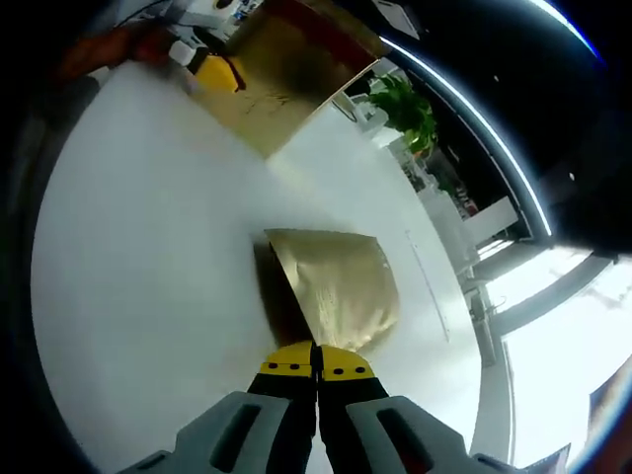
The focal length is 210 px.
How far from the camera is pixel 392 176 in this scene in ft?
2.33

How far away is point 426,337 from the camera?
0.30m

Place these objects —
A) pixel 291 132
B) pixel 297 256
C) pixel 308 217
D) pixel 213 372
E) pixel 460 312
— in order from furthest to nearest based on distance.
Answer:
pixel 460 312, pixel 308 217, pixel 291 132, pixel 297 256, pixel 213 372

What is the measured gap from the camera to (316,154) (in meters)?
0.31

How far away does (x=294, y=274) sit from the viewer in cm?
14.1

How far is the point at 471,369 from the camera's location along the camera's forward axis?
1.655 ft

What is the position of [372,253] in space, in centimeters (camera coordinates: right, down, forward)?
(5.4, 1.2, 23.5)

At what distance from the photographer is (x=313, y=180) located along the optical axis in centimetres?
26.0

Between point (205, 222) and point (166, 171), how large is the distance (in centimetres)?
5.3

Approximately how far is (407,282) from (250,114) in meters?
0.34

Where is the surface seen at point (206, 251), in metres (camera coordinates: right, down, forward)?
(-0.075, 0.005, 0.119)

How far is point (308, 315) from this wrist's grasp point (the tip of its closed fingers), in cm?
2.4

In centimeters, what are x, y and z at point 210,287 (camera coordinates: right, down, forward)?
(-6.8, 2.7, 11.0)

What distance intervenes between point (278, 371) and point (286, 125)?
19.1 centimetres

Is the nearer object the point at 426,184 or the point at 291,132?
the point at 291,132

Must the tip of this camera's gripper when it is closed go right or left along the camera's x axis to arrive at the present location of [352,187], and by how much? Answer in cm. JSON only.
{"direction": "right", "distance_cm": 3.5}

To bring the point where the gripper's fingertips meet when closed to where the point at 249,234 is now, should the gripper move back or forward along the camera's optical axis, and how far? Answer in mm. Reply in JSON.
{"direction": "forward", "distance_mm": 23}

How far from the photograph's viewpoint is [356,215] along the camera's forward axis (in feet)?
1.00

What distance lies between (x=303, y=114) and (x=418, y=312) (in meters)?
0.33

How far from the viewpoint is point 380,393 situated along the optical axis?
0.208 ft

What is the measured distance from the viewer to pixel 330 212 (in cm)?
25.1

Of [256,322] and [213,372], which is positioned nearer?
[213,372]

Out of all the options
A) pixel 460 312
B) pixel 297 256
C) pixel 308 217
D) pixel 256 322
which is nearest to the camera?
pixel 256 322

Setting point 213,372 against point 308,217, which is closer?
point 213,372

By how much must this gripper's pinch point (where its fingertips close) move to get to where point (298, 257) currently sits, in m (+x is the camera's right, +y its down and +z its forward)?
(-0.030, -0.045, 0.024)

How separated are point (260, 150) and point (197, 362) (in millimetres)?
193

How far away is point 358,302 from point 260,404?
13.8 centimetres
